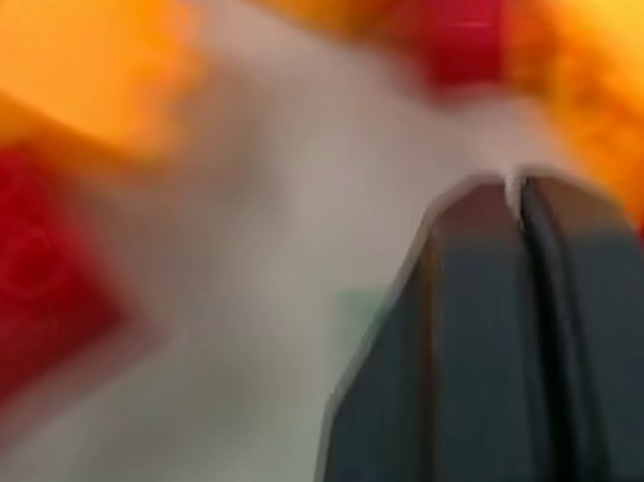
Seen from the camera, the surface at x=17, y=30 lies at a depth of 4.9in.
As far as I can tell, the surface at x=515, y=123 is 5.5in from the camera.
Of the surface at x=522, y=258 and the surface at x=633, y=137, nearest the camera position is the surface at x=522, y=258.
